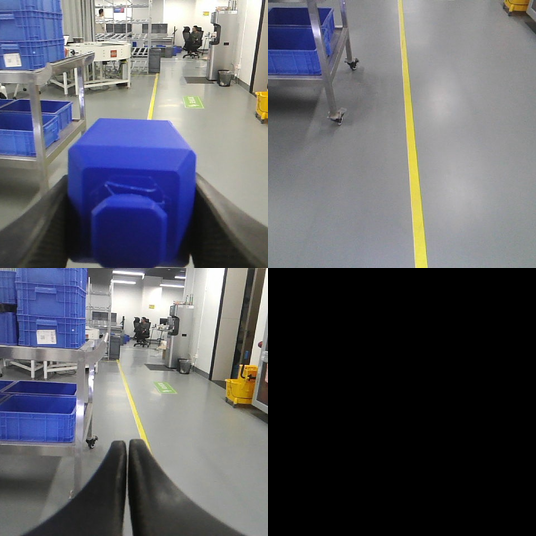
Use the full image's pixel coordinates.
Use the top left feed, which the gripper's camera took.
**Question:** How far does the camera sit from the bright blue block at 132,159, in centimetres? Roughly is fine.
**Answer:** 9 cm

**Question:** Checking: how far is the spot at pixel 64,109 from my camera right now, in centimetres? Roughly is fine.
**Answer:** 200 cm

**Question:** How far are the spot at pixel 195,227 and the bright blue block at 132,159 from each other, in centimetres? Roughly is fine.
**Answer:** 3 cm

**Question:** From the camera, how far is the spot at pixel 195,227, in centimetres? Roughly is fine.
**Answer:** 10 cm

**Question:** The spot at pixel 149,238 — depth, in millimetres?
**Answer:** 86 mm

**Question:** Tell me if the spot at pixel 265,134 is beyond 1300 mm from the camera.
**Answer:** yep

